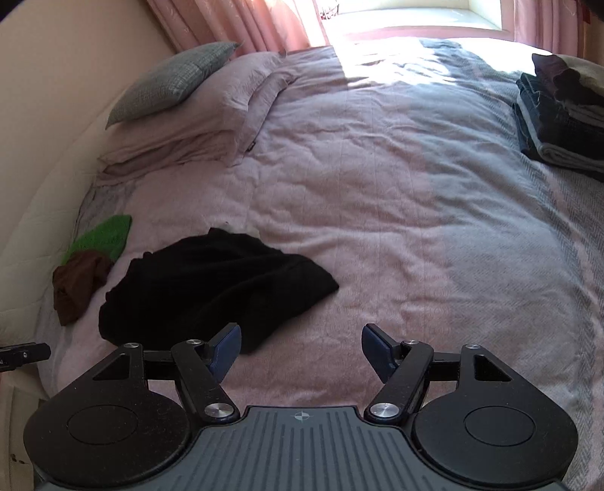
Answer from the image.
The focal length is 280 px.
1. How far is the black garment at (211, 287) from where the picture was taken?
Approx. 47.6 centimeters.
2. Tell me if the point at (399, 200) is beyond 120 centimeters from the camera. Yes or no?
No.
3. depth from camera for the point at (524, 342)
Approx. 29.2 centimeters.
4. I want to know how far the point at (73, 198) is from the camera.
Approx. 86.0 centimeters.
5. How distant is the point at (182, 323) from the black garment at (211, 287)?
Approx. 8.9 centimeters.
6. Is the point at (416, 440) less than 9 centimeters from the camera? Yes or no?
Yes.
